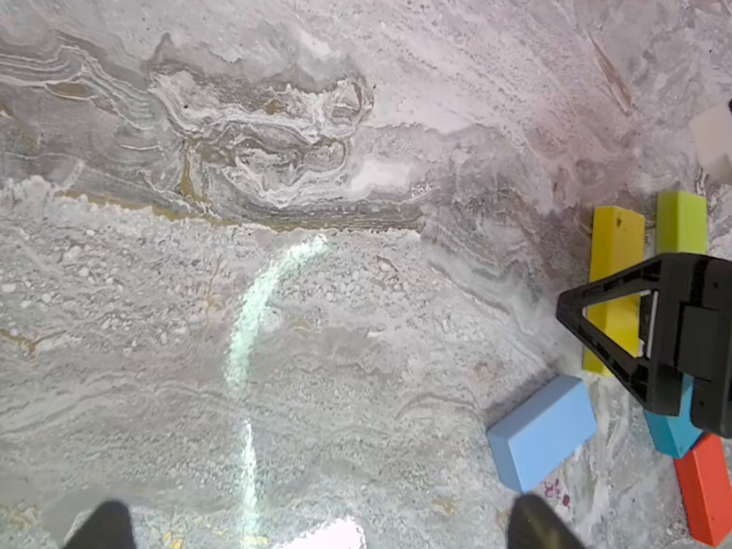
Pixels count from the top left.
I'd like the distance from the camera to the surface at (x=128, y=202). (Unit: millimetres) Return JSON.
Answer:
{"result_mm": 217}
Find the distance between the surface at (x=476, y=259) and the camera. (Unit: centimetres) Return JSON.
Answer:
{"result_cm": 31.1}
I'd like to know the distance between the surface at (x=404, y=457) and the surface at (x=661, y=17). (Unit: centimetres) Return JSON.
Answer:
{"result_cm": 31.9}
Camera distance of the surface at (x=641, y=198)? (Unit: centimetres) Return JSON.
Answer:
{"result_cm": 38.5}
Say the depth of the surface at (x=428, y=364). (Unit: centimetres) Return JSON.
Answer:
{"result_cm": 29.6}
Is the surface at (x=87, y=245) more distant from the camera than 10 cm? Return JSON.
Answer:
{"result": true}
